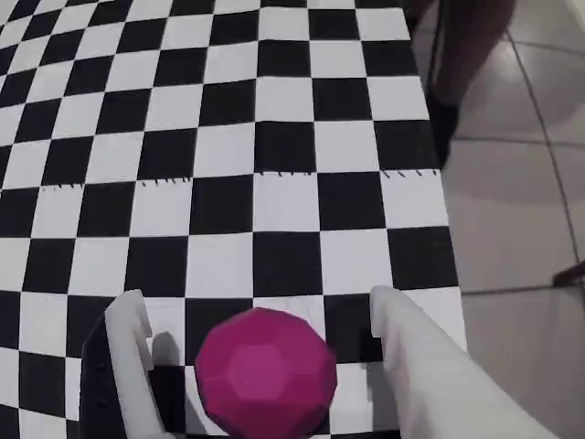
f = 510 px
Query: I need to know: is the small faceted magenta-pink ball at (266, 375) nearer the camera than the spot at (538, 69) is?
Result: yes
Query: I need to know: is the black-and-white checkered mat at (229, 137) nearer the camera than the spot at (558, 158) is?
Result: yes
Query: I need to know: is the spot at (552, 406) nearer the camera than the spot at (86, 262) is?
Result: no
